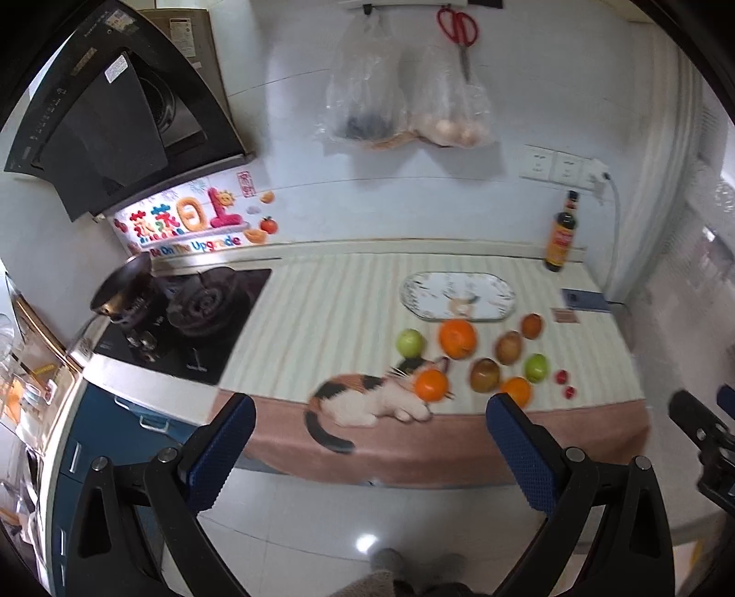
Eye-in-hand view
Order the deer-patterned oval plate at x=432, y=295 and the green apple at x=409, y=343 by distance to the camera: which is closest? green apple
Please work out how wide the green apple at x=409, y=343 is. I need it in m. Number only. 0.055
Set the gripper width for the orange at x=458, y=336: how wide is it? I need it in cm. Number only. 7.5
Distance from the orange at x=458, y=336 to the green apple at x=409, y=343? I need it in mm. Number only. 94
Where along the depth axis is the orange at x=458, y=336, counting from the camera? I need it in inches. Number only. 20.2
